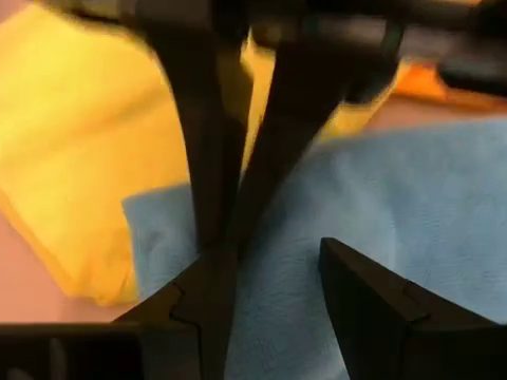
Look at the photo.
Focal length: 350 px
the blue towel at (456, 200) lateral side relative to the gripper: right
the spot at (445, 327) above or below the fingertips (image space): below
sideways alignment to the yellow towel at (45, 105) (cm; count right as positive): -12
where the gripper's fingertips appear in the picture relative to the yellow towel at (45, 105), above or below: below
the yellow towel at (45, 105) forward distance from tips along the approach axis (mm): 92
